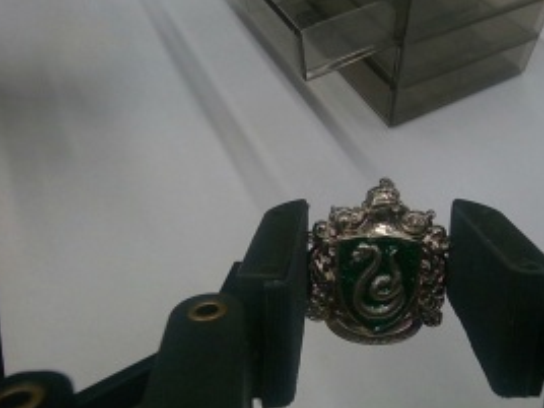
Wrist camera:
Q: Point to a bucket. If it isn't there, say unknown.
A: unknown
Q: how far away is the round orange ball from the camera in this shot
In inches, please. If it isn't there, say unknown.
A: unknown
Q: Please identify which of the surface at (171, 277) and the small metal crest badge is nearest the camera. If it isn't there, say unknown.
A: Between the small metal crest badge and the surface at (171, 277), the nearer to the camera turns out to be the small metal crest badge.
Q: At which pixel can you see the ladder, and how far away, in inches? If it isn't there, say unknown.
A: unknown
